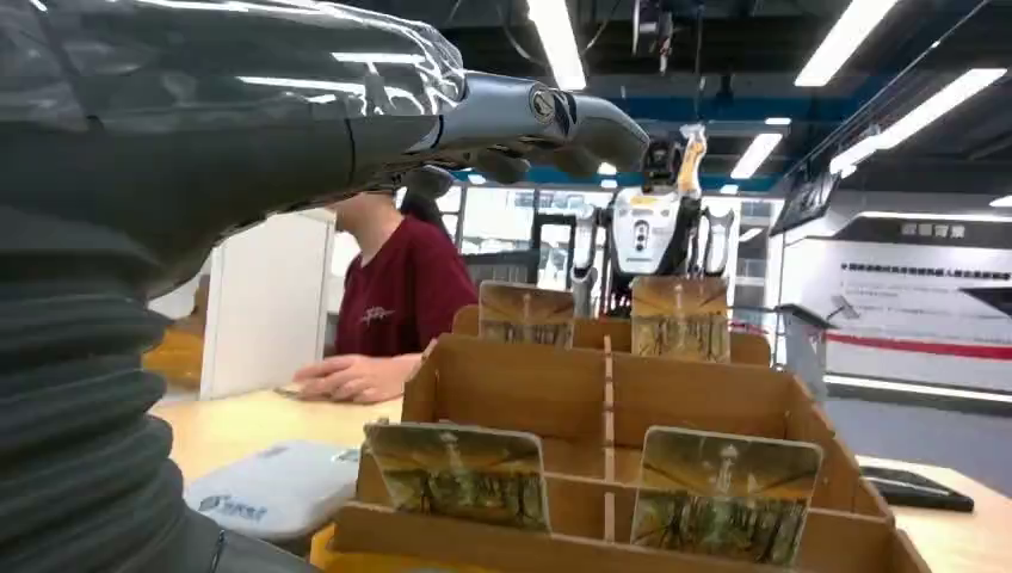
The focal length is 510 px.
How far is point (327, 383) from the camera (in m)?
0.633
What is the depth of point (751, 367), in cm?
26.9
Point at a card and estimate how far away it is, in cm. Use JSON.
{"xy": [726, 484], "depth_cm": 16.5}
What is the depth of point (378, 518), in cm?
17.6
